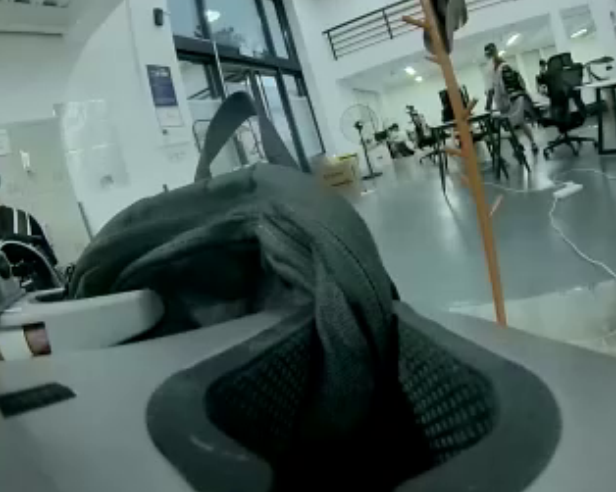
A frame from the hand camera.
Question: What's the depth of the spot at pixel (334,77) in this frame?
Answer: approx. 5729 millimetres

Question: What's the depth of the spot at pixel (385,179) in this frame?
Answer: approx. 4823 millimetres

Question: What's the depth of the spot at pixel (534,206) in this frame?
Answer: approx. 1831 millimetres

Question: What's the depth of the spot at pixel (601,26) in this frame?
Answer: approx. 2674 millimetres

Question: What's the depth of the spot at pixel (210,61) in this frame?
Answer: approx. 3516 millimetres

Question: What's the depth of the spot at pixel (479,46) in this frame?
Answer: approx. 4363 millimetres

